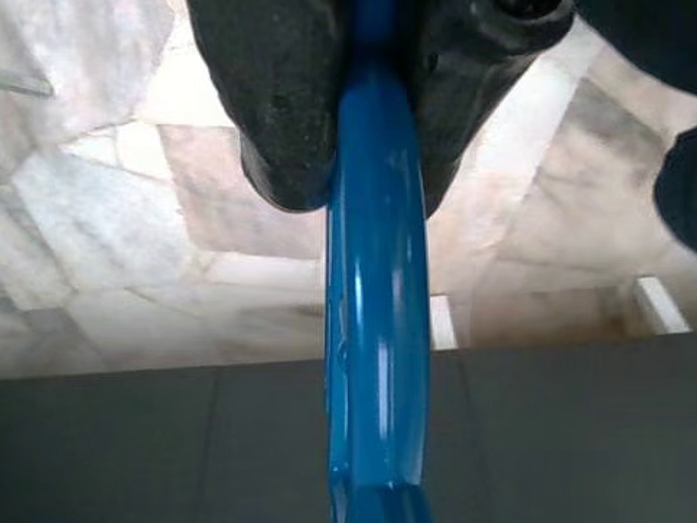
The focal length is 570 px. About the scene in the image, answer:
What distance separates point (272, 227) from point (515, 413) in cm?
50.6

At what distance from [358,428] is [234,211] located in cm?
97.2

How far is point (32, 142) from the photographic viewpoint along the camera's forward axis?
923 mm

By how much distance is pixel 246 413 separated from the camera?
0.878 meters

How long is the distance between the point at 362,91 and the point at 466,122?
1.5 centimetres

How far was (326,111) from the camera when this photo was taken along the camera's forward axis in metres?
0.066

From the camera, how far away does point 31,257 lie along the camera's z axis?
1.080m

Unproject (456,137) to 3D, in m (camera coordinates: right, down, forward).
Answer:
(0.013, -0.015, 0.071)

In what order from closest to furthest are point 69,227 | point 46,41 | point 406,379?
point 406,379 < point 46,41 < point 69,227

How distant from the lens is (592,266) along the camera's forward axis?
1.093 metres

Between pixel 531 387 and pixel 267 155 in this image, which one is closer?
pixel 267 155

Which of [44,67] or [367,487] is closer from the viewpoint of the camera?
[367,487]

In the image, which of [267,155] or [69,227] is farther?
[69,227]

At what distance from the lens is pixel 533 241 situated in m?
1.057

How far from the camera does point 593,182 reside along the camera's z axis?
0.977 metres

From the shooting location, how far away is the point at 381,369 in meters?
0.061

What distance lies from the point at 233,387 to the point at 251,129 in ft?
2.928

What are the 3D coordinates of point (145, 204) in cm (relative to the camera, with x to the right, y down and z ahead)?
(-35.5, -10.0, 100.0)

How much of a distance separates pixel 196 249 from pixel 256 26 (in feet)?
3.419

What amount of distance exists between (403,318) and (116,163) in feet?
3.230

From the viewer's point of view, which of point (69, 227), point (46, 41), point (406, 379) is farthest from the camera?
point (69, 227)

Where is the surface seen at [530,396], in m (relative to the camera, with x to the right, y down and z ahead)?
(0.266, 0.197, 0.857)

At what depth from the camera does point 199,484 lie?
80.7 centimetres
